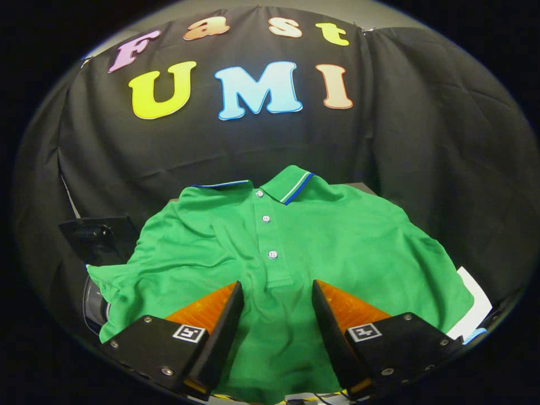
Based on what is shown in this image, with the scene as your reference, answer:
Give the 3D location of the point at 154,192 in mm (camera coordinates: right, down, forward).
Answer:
(-526, -60, 723)

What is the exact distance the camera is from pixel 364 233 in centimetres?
18.8

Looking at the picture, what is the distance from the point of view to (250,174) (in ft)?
2.654

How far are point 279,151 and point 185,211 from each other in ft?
2.093

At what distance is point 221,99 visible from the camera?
0.644 m

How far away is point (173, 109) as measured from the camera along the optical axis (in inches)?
23.97

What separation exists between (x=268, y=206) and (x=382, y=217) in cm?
15.5

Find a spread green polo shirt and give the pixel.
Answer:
[310,235]

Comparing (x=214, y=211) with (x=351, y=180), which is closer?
(x=214, y=211)

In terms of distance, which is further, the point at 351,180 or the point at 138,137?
the point at 351,180

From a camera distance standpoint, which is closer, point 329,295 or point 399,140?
point 329,295

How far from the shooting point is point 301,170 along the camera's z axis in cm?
26.1

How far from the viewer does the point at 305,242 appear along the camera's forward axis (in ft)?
0.611

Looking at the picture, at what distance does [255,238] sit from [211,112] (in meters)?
0.710

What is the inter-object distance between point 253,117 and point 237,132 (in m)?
0.099

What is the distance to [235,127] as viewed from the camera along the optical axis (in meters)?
0.707

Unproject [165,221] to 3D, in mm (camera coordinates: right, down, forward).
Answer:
(-145, 28, 226)

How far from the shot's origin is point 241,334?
9.9 centimetres
